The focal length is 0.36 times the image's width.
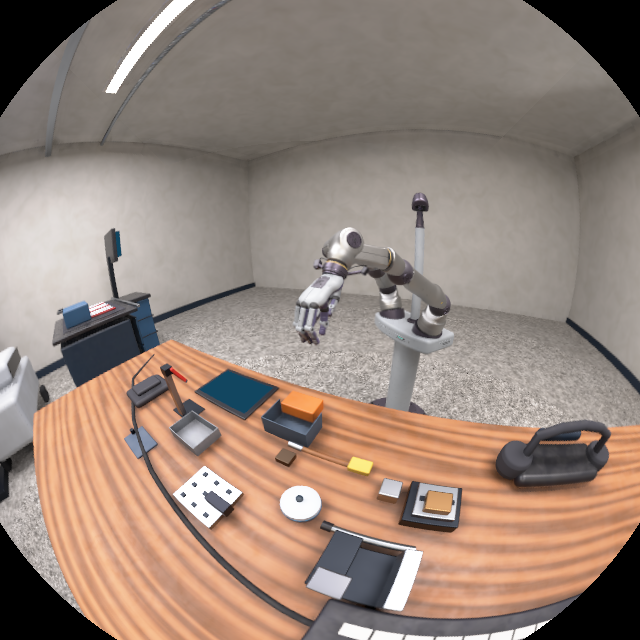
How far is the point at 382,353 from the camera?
2552mm

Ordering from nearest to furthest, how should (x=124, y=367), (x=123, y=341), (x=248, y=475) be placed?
(x=248, y=475)
(x=124, y=367)
(x=123, y=341)

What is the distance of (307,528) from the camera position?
1.038ft

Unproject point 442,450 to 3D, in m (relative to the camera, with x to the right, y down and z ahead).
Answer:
(0.320, 0.341, 0.470)

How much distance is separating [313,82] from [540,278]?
5442 mm

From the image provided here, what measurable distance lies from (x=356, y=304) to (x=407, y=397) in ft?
10.45

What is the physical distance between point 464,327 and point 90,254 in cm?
636.3

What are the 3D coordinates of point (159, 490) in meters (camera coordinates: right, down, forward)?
(-0.389, 0.413, 0.344)

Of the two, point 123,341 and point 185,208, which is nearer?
point 123,341

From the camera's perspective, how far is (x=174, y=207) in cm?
373.1

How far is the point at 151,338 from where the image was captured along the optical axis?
8.377 feet

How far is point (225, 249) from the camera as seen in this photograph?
529.6 cm

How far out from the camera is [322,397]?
727 mm

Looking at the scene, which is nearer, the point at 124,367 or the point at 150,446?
the point at 150,446

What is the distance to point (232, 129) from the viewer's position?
3.20 metres

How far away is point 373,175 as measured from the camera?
408.3 cm

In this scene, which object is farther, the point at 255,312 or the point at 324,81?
the point at 255,312

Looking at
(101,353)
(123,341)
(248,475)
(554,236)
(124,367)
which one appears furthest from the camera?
(554,236)

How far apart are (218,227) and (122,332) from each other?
14.826 ft

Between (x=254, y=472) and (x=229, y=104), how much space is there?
4458mm

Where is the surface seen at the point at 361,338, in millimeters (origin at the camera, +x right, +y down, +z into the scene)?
(545, 243, 2958)

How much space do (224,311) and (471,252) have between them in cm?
512.1

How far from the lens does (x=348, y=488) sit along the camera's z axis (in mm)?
408
